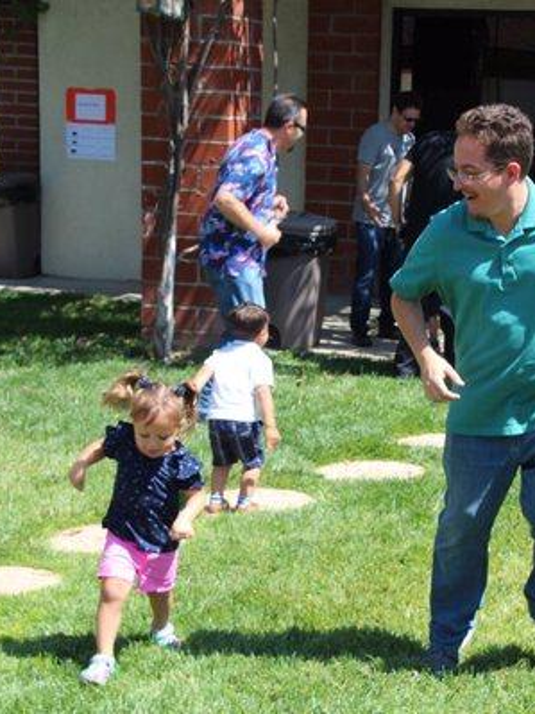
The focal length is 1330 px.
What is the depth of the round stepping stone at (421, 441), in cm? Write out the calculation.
Edge pixels: (397, 441), (444, 441)
Actual size ~ 26.3 cm
Apparent size = 444 - 397 = 47 px
Depth = focal length * actual size / apparent size = 1330 * 26.3 / 47 = 744.2 cm
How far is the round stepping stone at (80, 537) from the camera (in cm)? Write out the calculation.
Edge pixels: (49, 539), (104, 539)
Actual size ~ 23.2 cm
Apparent size = 104 - 49 = 55 px
Depth = focal length * actual size / apparent size = 1330 * 23.2 / 55 = 561.0 cm
